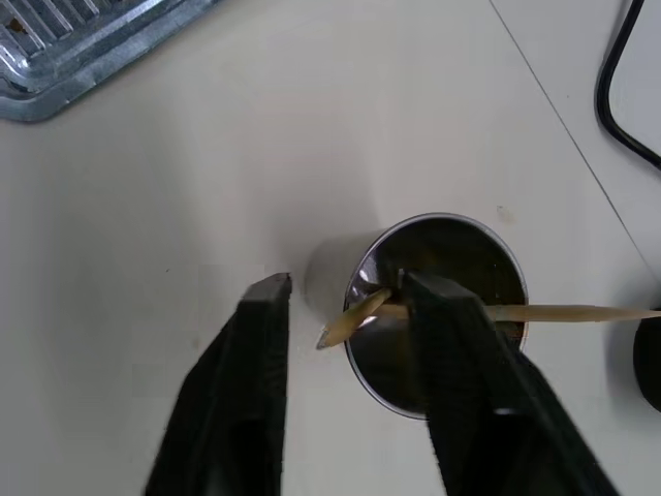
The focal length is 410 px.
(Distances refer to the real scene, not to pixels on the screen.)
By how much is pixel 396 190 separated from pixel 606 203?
0.151 m

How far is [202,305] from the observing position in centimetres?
19.2

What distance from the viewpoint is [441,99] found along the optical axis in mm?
225

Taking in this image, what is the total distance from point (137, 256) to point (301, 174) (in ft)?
0.283

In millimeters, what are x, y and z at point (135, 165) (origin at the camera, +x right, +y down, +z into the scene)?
(-85, -36, 182)

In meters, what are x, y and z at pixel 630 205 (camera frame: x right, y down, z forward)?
(0.204, -0.027, 0.266)

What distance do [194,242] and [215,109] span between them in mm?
63

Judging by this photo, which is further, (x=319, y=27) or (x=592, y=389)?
(x=592, y=389)

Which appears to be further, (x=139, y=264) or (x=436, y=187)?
(x=436, y=187)

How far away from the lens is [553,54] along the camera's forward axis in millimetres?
246

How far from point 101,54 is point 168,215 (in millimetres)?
74

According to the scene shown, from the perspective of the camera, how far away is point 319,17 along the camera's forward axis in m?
0.202

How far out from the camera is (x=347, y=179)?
0.695 ft

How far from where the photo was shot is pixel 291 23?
19.8 centimetres

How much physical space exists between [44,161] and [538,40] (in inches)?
10.75

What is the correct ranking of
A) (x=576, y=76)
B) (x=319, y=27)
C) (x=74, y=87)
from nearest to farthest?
1. (x=74, y=87)
2. (x=319, y=27)
3. (x=576, y=76)

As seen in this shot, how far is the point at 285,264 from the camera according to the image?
203 mm

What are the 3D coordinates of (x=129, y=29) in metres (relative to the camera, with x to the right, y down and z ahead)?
(-0.083, -0.093, 0.172)

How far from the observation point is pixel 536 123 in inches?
9.62

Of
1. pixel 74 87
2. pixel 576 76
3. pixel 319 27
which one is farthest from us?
pixel 576 76

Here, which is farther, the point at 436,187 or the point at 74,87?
the point at 436,187

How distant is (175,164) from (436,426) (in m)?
0.159

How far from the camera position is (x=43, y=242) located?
6.80 inches
